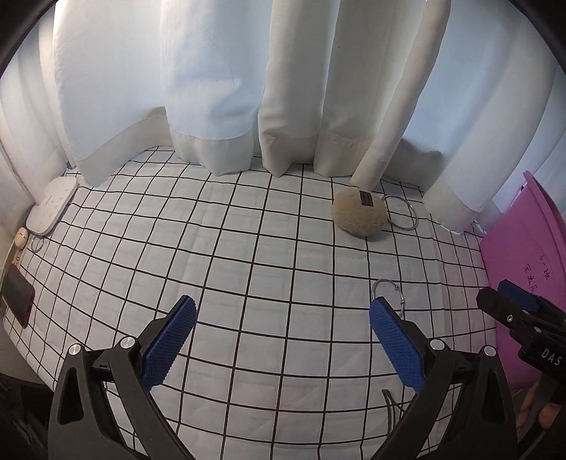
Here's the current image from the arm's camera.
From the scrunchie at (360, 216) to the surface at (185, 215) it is 9.0 in.
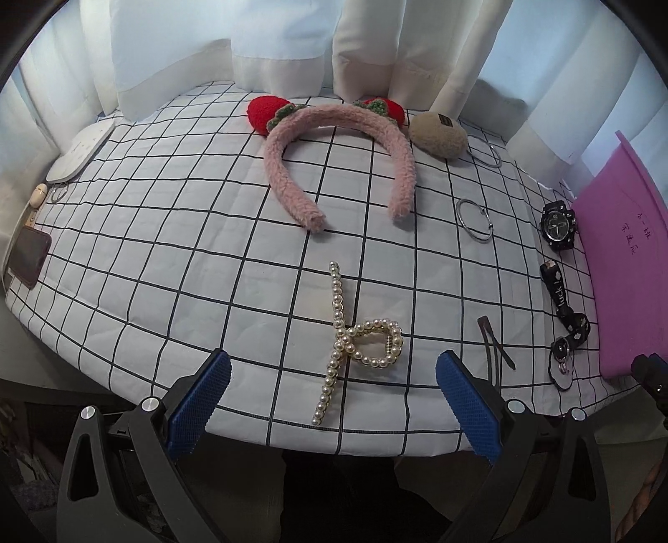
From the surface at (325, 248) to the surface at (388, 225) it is 2.5 in.
